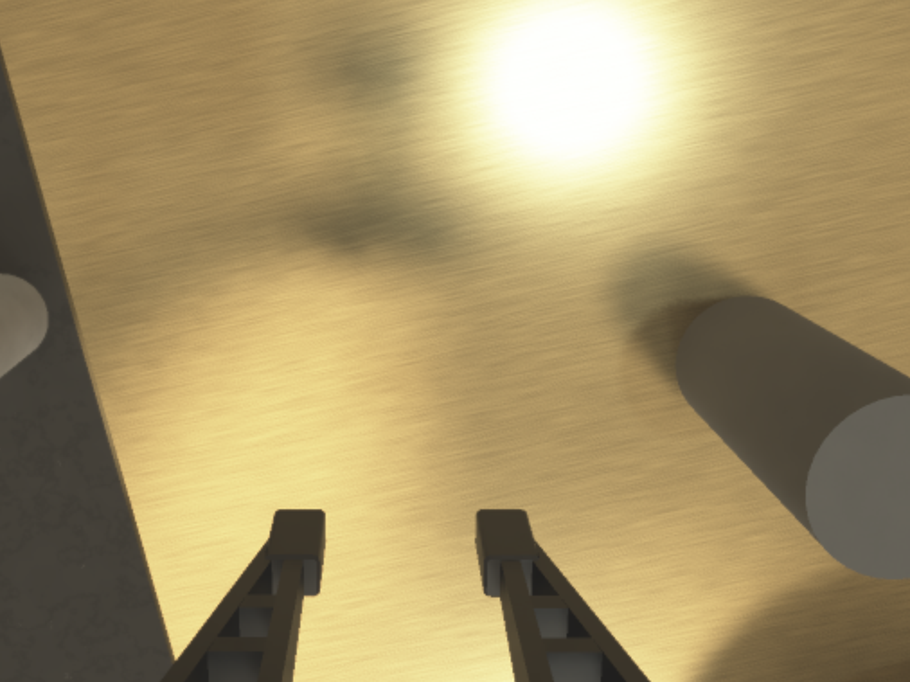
Input: In image terms, is the cylinder left of the end effector?
Output: no
Input: Which way is the spot at pixel <508, 18> from the gripper, left or right?
Output: right
Input: Could you work out how far sideways the hand needs to shift to line up with the spot at pixel <758, 609>? I need it in mm. Digits only. Positive means right.
Output: +110
Input: What is the depth gap between the gripper fingertips and the cylinder, along the approach direction only? I need it in mm. Digits only.
Output: 32
Input: What is the forward (approach-axis) distance from the jaw tips to the spot at pixel <758, 609>? I need it in mm. Digits only.
Output: 114
Input: What depth would a depth sensor at the camera report for the spot at pixel <508, 18>? I need it in mm. Digits only.
Output: 263
